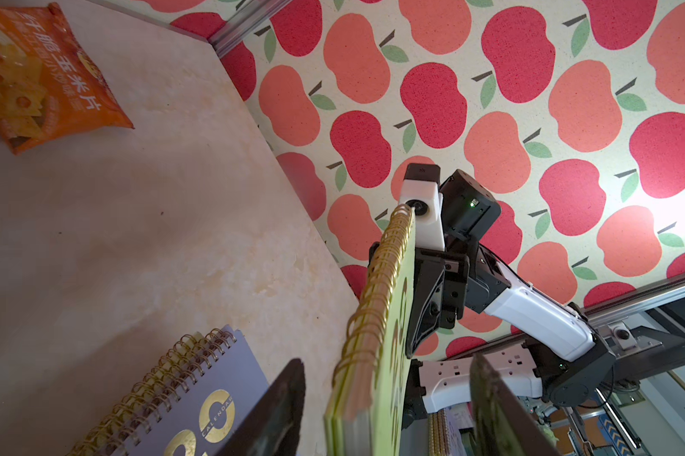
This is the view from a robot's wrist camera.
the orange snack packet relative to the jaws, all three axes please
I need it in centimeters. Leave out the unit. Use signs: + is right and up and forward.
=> -31.5, 5.4, 22.0
